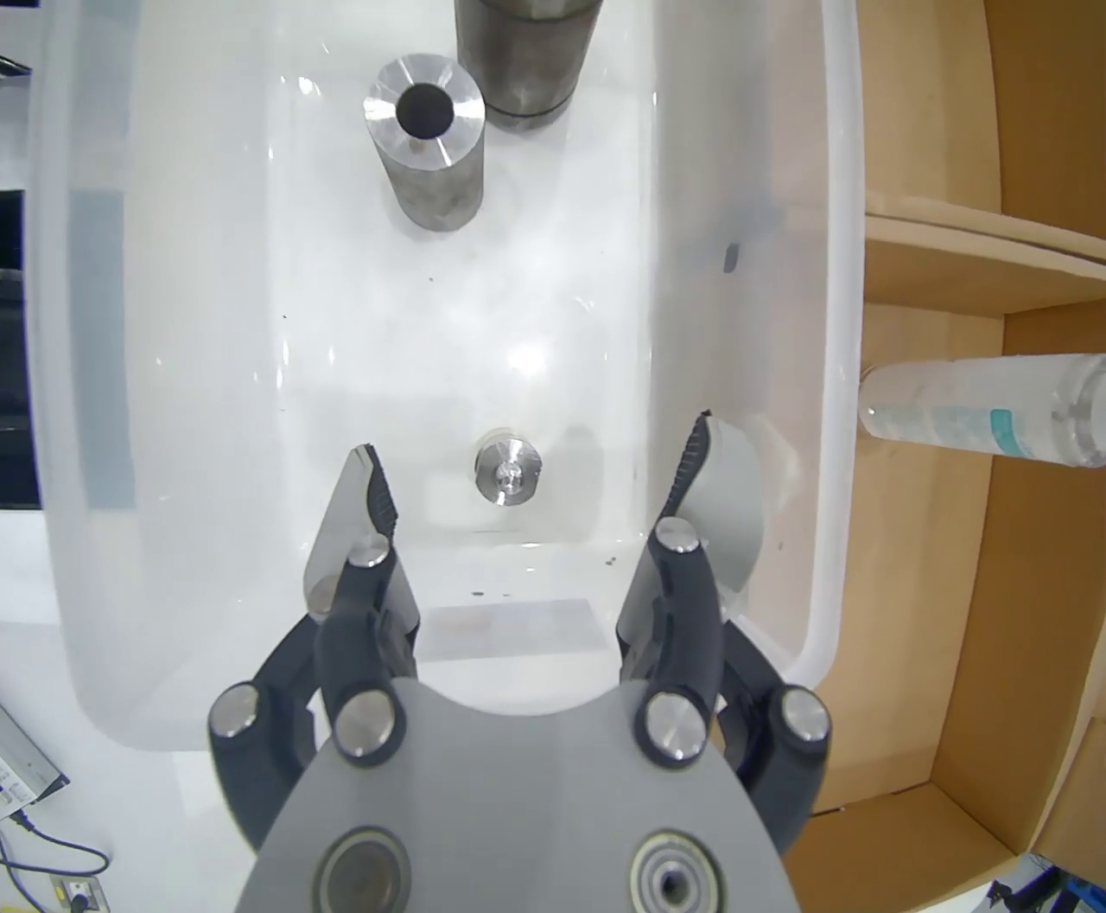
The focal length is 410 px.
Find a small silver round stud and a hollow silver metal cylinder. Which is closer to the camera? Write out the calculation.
Small silver round stud: pixel (506, 471), depth: about 15.4 cm
Hollow silver metal cylinder: pixel (422, 156), depth: about 12.7 cm
Depths: 12.7 < 15.4
Closer: hollow silver metal cylinder
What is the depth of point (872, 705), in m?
0.236
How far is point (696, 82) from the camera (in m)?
0.149
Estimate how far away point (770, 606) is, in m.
0.126
